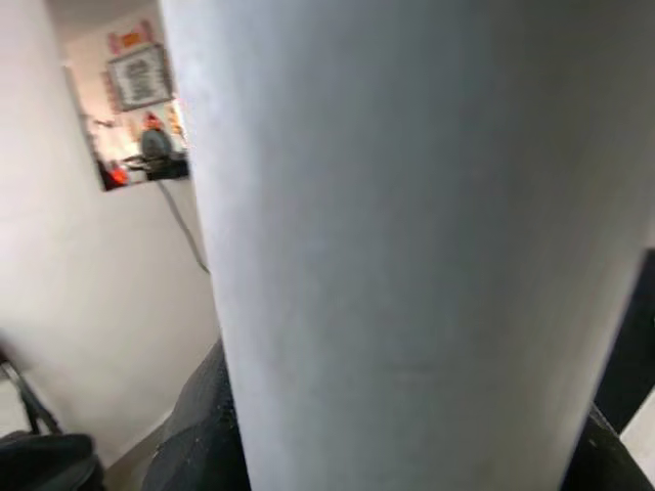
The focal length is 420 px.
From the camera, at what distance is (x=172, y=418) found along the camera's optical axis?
0.231ft

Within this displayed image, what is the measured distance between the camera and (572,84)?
0.042 meters

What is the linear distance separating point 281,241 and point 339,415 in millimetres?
26

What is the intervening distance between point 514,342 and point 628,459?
0.111 feet

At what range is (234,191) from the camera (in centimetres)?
5.0

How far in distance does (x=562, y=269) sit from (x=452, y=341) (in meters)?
0.016

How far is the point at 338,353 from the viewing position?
0.054 m

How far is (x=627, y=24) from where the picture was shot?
4.2 cm

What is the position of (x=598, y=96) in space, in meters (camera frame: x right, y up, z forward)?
(0.028, 0.015, 0.043)

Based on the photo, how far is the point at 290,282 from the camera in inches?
2.03

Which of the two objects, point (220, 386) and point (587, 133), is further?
point (220, 386)

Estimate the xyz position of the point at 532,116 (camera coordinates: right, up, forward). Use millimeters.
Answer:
(21, 13, 43)

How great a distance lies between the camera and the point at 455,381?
54mm

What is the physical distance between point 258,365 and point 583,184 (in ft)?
0.156

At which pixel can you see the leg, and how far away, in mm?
(399, 235), 47 mm

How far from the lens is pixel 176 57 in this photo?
0.049m

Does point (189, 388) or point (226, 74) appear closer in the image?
point (226, 74)
